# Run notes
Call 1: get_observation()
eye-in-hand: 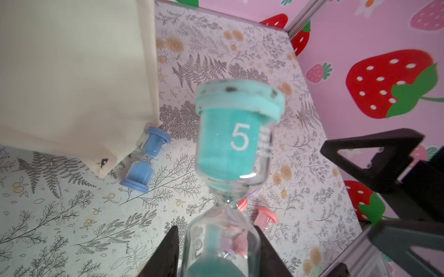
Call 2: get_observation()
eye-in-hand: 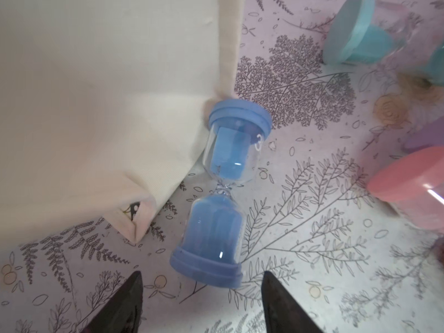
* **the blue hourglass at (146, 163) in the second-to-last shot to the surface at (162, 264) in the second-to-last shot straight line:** 203mm
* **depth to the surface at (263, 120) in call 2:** 118mm
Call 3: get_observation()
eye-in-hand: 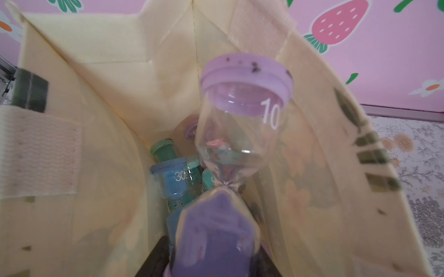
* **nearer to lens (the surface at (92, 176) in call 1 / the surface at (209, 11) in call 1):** the surface at (92, 176) in call 1
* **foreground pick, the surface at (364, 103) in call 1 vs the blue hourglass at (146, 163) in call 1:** the blue hourglass at (146, 163) in call 1
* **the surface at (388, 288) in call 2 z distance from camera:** 135mm
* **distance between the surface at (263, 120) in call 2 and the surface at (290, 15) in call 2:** 126mm
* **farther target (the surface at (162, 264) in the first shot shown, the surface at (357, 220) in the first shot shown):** the surface at (357, 220) in the first shot shown
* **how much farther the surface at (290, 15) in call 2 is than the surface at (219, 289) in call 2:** 57mm
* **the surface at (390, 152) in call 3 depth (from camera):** 374mm
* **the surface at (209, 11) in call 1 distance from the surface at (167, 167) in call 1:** 429mm
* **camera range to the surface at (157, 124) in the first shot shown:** 285mm
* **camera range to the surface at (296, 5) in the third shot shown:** 247mm
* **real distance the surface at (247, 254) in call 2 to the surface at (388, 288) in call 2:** 96mm
